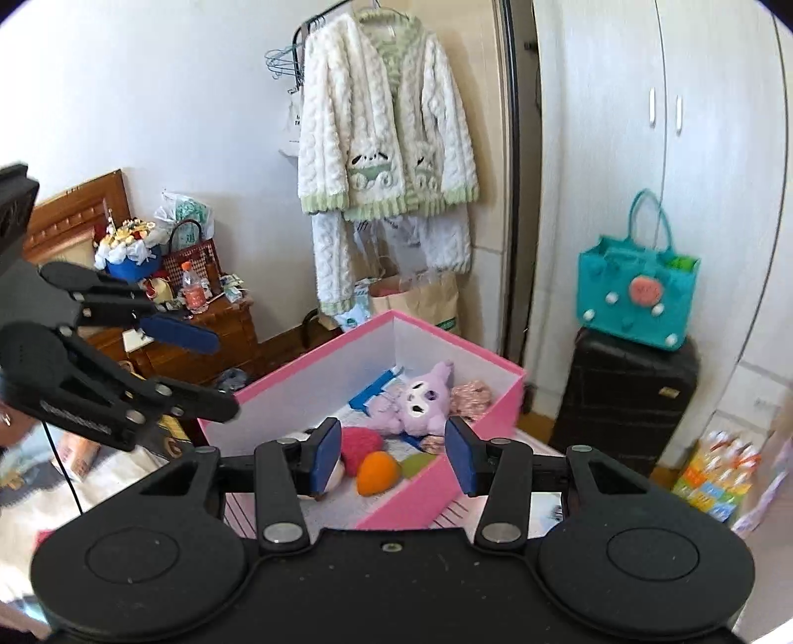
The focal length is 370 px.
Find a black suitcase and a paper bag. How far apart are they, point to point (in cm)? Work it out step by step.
Black suitcase: pixel (629, 394), depth ≈ 77.9 cm
Paper bag: pixel (430, 300), depth ≈ 126.0 cm
Gap across the image ≈ 53.2 cm
Depth gap = 126.0 − 77.9 = 48.1 cm
Distance = √(gap across the image² + depth gap²) = √(53.2² + 48.1²) = 71.7 cm
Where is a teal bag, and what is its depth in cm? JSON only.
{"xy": [634, 292], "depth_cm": 69.9}
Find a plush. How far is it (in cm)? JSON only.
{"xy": [420, 412], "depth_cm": 40.6}
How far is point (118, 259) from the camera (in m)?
0.915
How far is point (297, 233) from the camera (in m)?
1.561
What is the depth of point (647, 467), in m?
0.825
